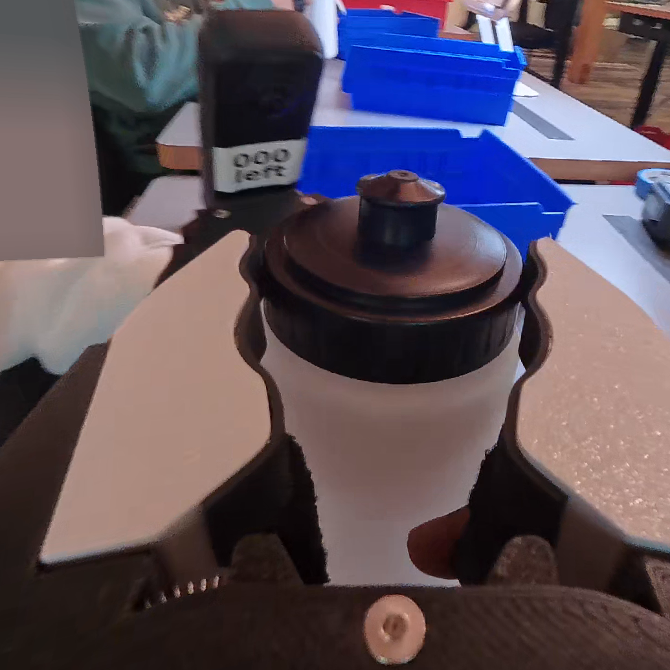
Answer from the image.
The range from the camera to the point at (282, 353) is 0.124 m.
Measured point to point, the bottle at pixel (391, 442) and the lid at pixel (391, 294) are 0.221 m apart.
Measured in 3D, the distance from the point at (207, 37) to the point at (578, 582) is 0.186 m.
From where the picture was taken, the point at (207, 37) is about 0.173 m away.
